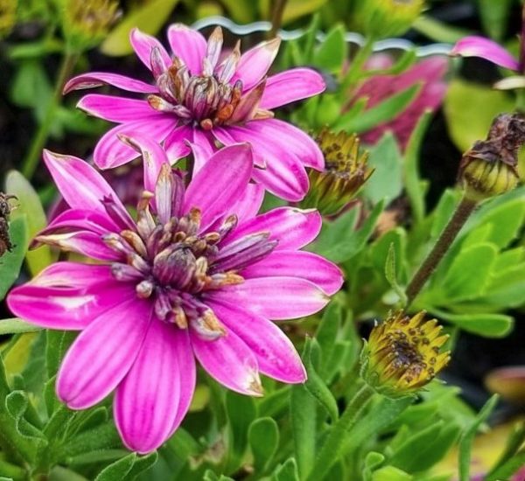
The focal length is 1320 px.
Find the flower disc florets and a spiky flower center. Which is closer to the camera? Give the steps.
Flower disc florets: pixel (403, 354), depth ≈ 24.8 cm
Spiky flower center: pixel (182, 259), depth ≈ 22.2 cm
Depths: 22.2 < 24.8
Closer: spiky flower center
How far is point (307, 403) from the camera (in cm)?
28.2
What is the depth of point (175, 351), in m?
0.217
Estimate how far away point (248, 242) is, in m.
0.228
